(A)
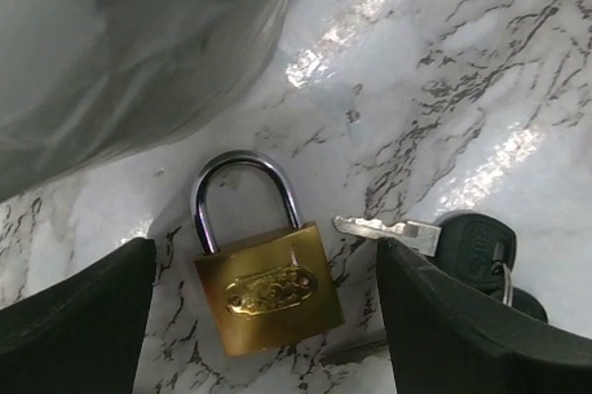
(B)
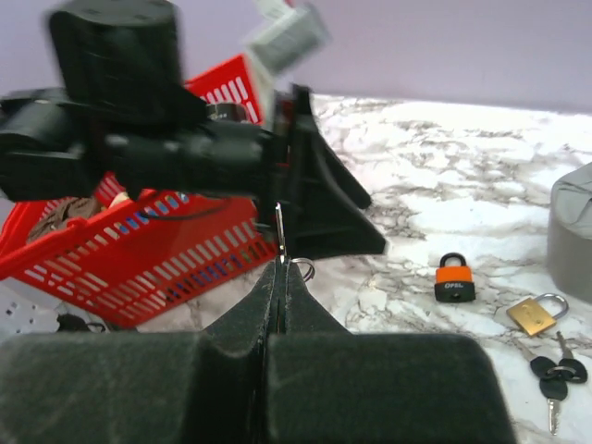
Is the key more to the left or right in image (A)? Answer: right
